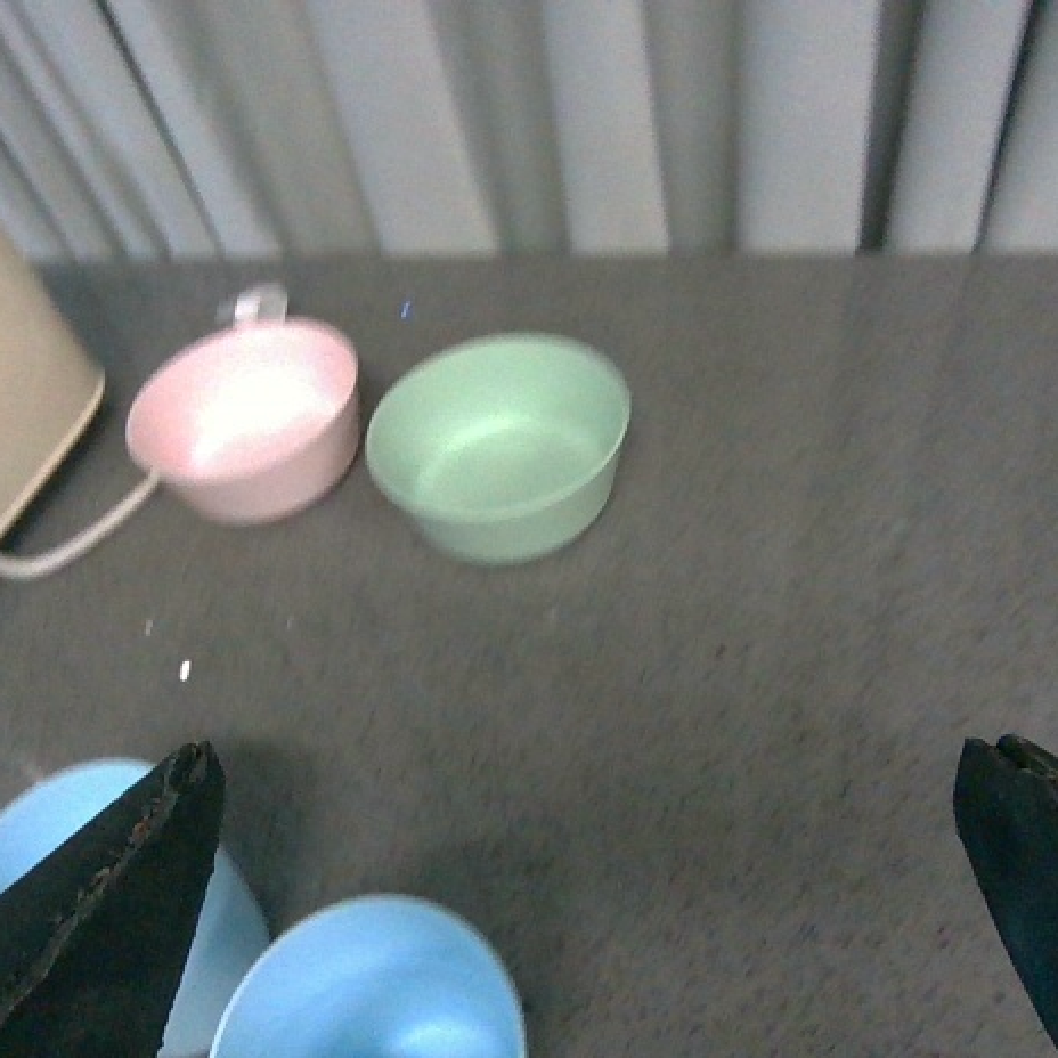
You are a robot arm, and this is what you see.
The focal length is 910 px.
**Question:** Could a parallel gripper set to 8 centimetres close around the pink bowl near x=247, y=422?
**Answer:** no

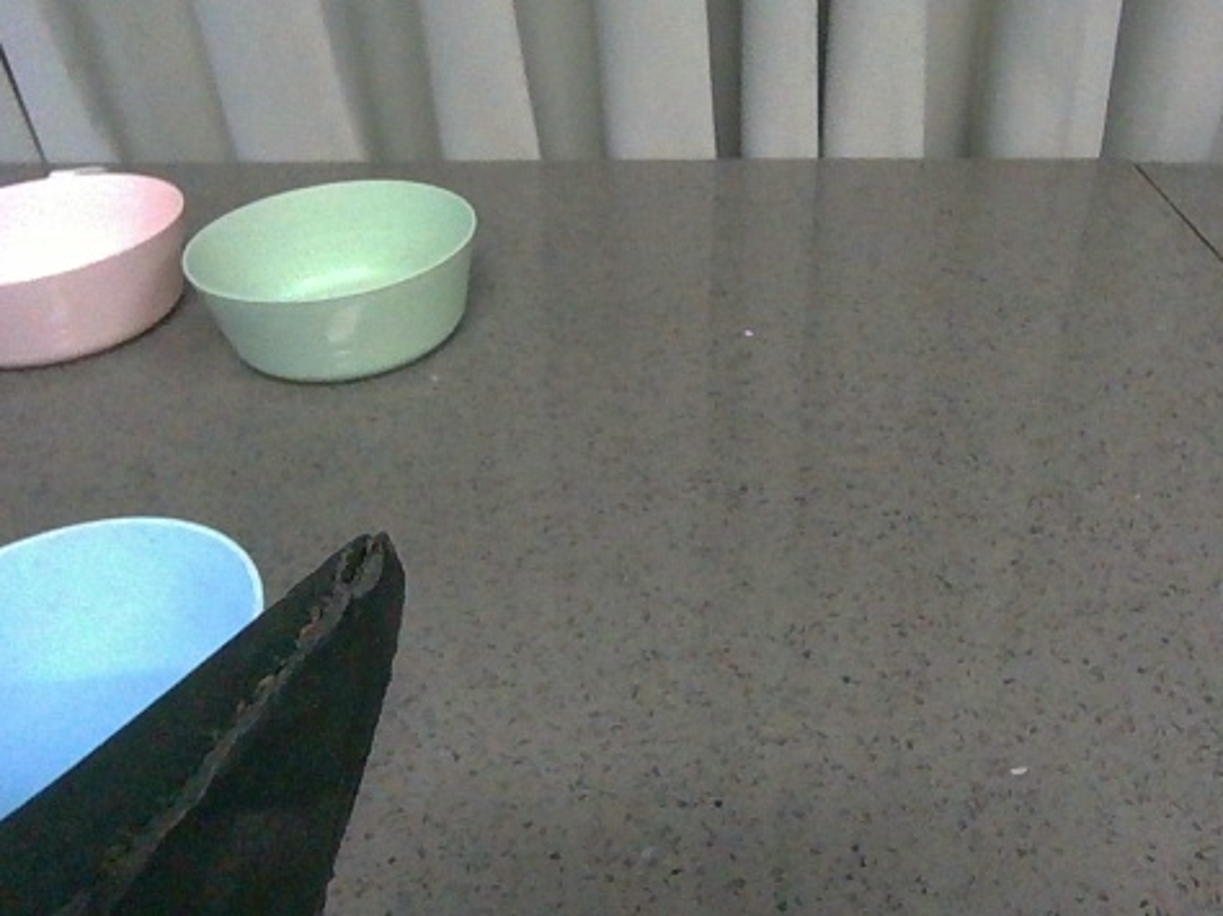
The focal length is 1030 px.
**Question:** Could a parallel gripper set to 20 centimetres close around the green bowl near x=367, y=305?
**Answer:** yes

